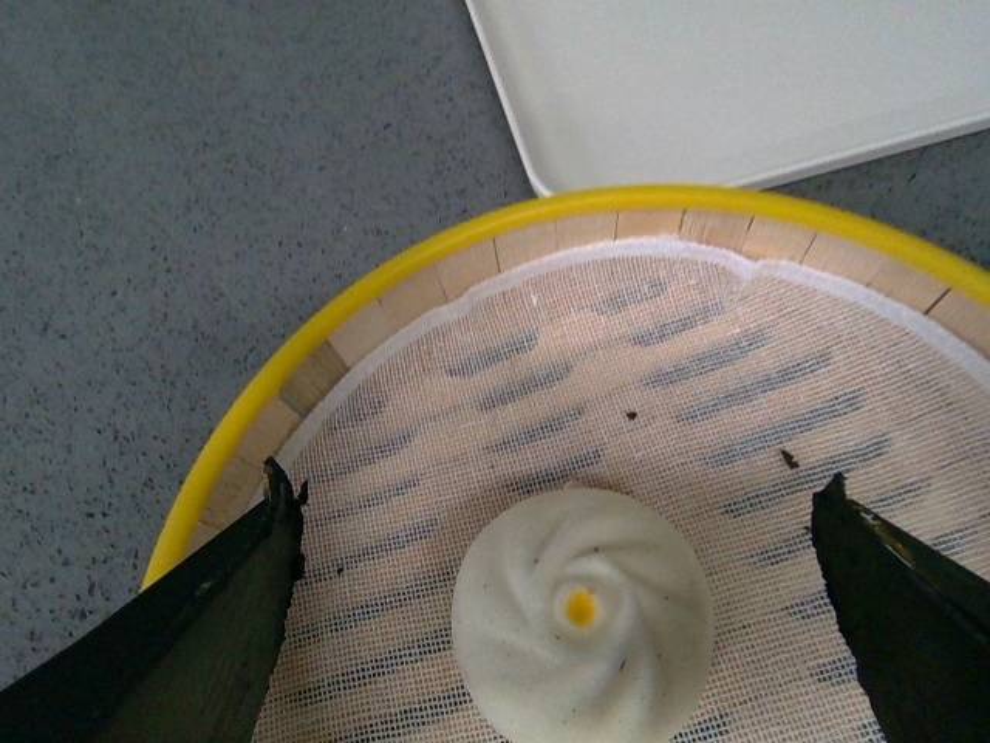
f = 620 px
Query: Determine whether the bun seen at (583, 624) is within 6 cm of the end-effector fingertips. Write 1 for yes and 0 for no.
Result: 1
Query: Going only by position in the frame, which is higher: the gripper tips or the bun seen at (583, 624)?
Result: the gripper tips
